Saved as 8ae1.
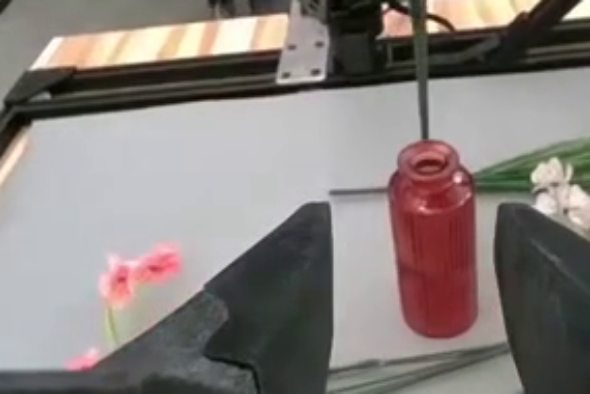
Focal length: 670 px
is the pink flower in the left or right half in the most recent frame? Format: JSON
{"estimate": "left"}
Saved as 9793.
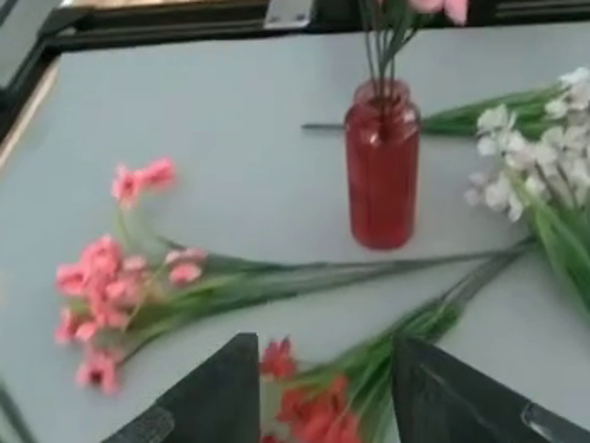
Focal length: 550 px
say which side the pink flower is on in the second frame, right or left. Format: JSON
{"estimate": "left"}
